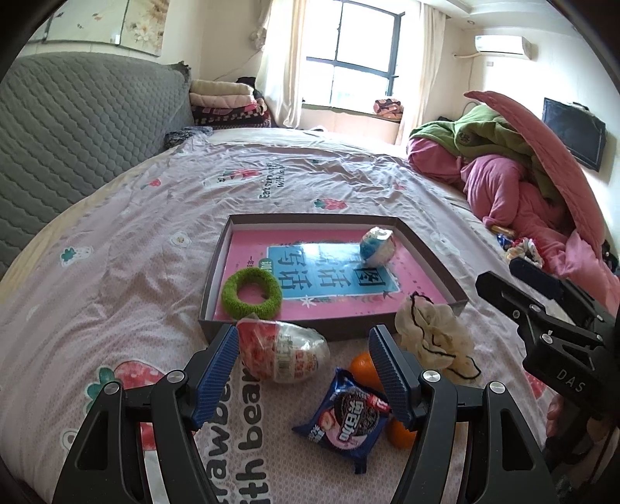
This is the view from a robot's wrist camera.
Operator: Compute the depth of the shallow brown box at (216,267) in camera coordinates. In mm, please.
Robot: 281 millimeters
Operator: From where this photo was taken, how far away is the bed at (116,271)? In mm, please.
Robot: 262 millimeters
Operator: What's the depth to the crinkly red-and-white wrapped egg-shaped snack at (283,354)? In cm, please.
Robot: 16.7 centimeters
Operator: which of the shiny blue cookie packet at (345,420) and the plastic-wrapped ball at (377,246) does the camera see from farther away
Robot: The plastic-wrapped ball
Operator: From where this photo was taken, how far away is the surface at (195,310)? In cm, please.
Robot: 24.6 centimeters
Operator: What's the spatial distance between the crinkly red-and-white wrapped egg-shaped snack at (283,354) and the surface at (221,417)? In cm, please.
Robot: 7.7 centimeters
